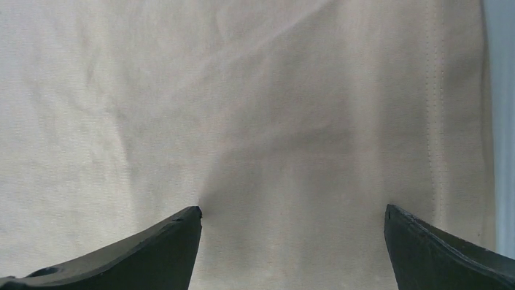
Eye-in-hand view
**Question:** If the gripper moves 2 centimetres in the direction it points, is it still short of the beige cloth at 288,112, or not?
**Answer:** Yes.

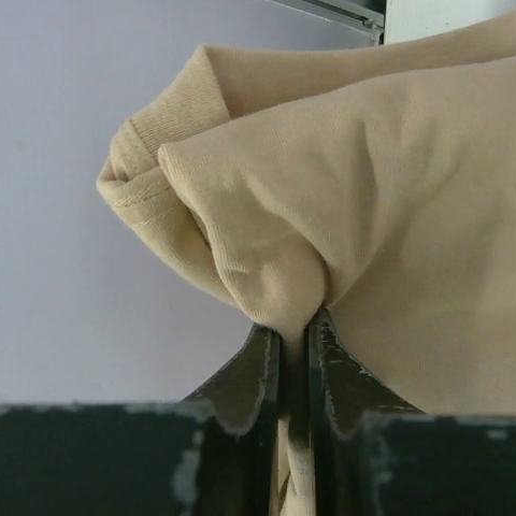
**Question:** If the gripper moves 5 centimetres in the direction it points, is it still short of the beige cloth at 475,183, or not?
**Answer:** No.

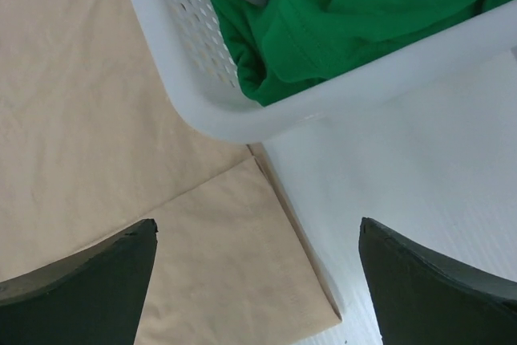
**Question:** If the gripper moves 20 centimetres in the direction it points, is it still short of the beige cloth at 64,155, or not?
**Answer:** No.

